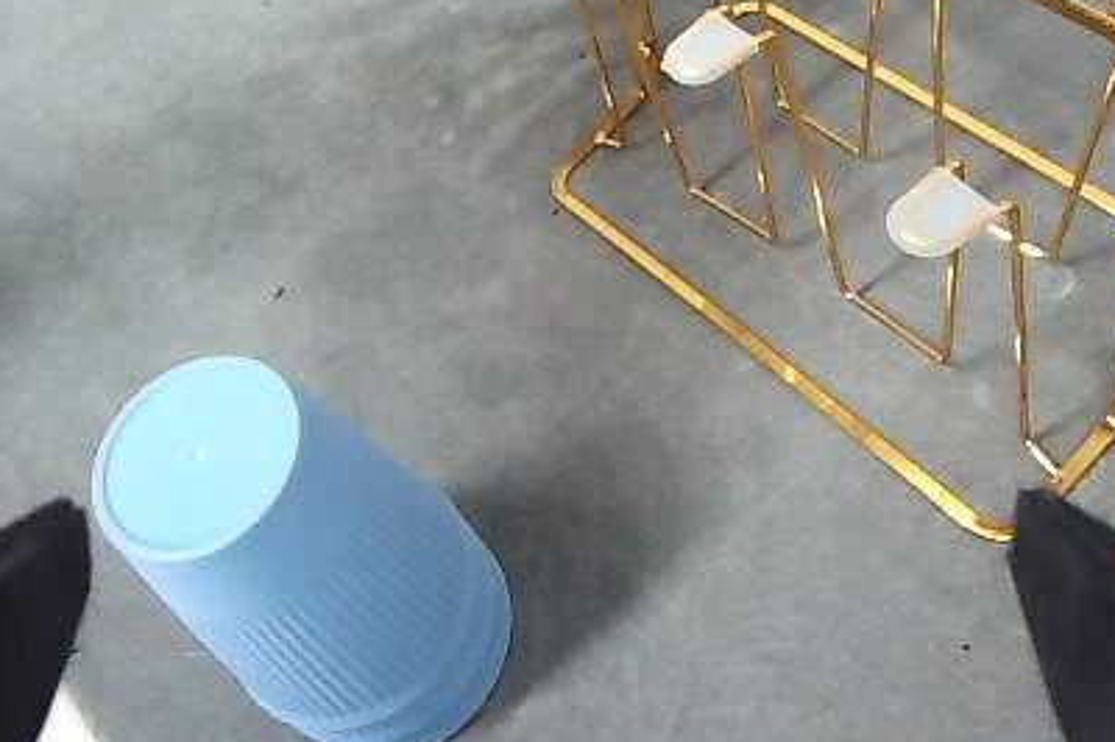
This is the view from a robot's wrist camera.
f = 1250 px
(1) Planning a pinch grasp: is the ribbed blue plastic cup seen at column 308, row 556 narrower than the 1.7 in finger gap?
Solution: No.
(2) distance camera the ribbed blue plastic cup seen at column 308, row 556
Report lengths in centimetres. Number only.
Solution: 32.9
